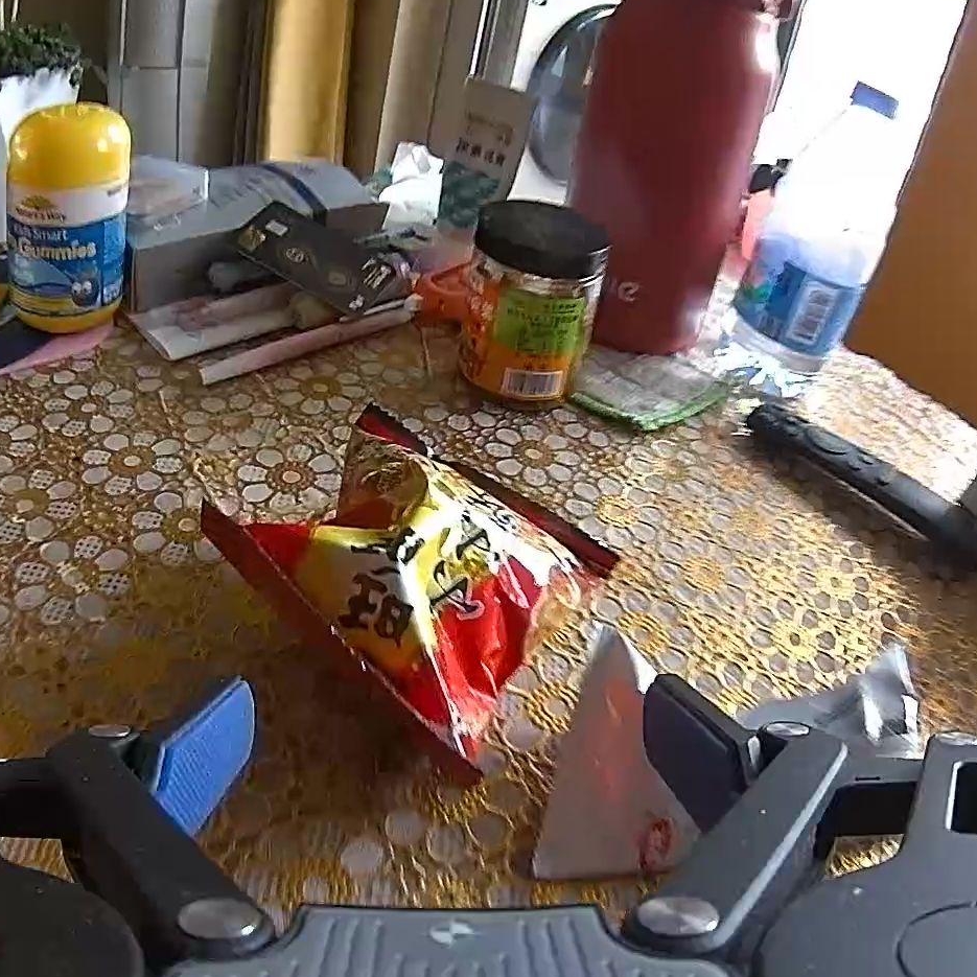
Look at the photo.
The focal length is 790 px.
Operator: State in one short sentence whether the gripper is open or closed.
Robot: The gripper is open.
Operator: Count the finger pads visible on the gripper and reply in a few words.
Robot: Two finger pads
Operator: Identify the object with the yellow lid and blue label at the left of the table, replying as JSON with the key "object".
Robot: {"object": "bottle of gummies"}
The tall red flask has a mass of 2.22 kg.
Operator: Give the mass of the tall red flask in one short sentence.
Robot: The tall red flask has a mass of 2.22 kg.
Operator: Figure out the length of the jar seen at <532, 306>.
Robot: 9.1 cm
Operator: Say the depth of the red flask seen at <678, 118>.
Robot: 34.2 cm
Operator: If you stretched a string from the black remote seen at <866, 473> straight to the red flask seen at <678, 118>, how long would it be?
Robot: 19.7 cm
